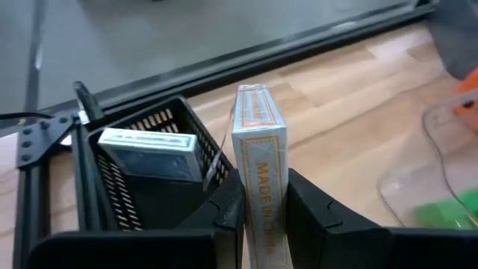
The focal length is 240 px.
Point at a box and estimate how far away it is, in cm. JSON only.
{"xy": [259, 130], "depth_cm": 7.9}
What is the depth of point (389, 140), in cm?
30.6
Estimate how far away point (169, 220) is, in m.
0.249
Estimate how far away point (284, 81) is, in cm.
36.7
